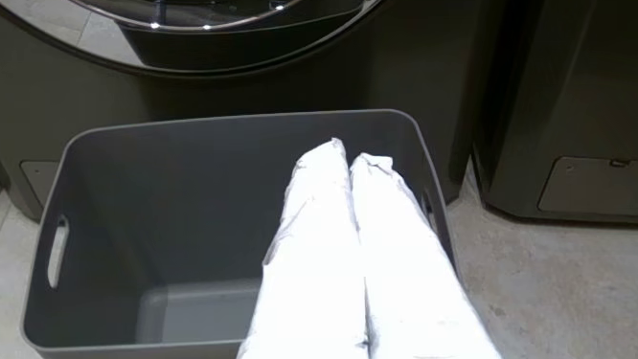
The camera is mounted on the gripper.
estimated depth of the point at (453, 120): 32.2 in.
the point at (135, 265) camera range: 30.6 in.
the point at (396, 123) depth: 26.8 in.
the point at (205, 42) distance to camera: 26.5 in.
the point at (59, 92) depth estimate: 29.1 in.
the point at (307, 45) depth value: 27.3 in.
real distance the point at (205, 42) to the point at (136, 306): 13.9 in.
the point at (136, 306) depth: 31.2 in.
